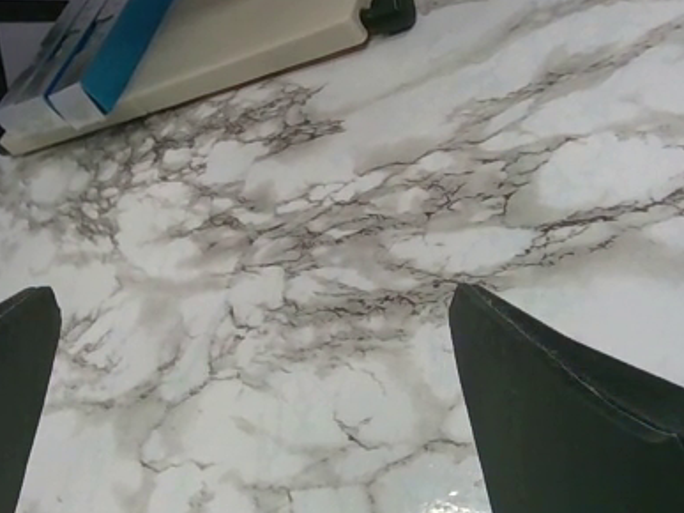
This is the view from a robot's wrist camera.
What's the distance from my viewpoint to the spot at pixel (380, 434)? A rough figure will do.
0.31 m
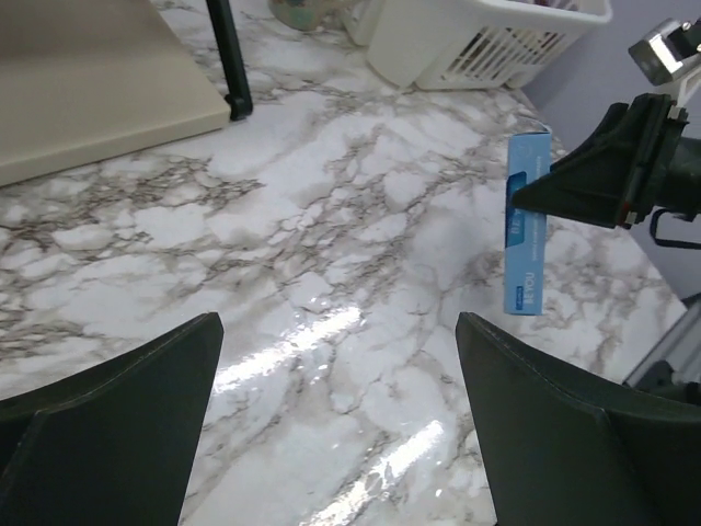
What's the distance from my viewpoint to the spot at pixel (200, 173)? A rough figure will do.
0.40 m
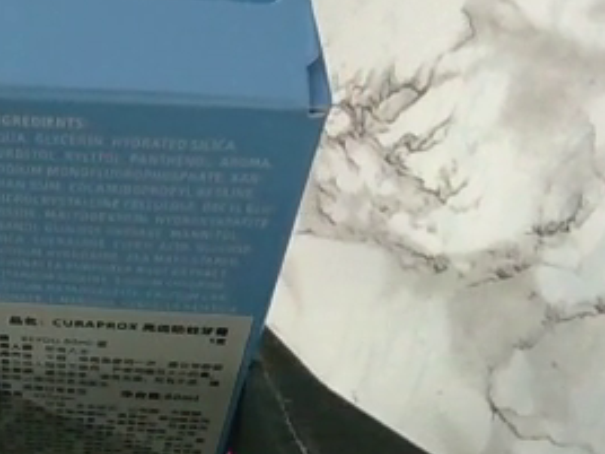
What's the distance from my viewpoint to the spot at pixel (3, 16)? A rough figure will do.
0.08 m
